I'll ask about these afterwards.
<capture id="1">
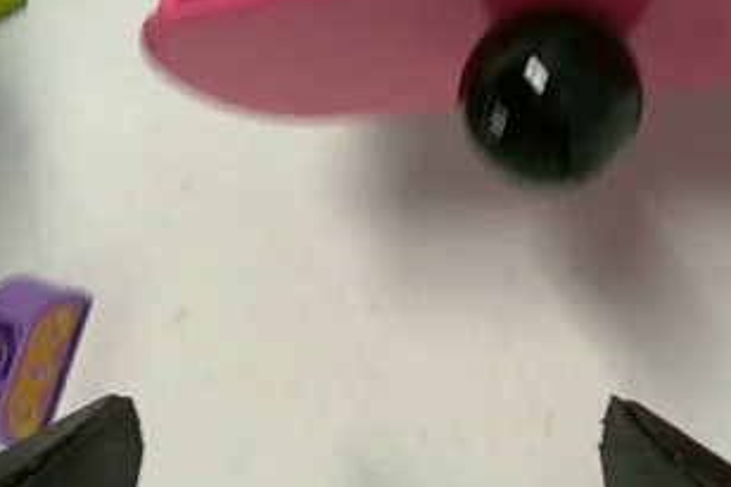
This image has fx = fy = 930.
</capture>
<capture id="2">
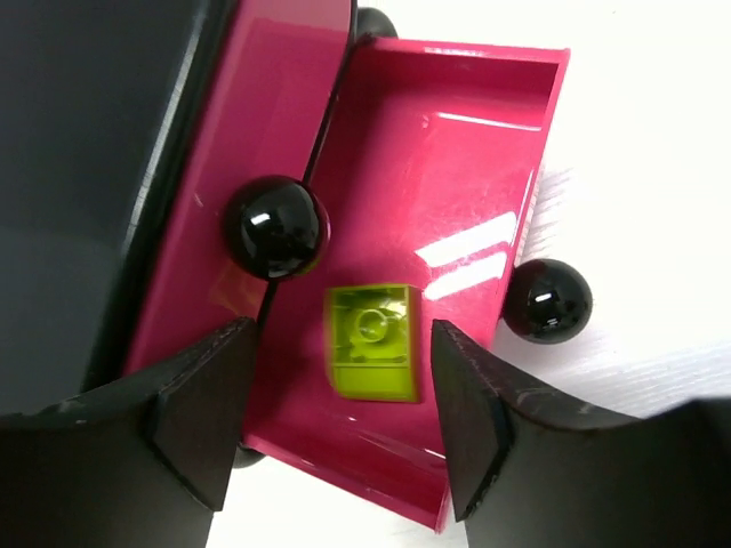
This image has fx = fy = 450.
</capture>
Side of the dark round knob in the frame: right.
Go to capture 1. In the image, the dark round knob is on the right.
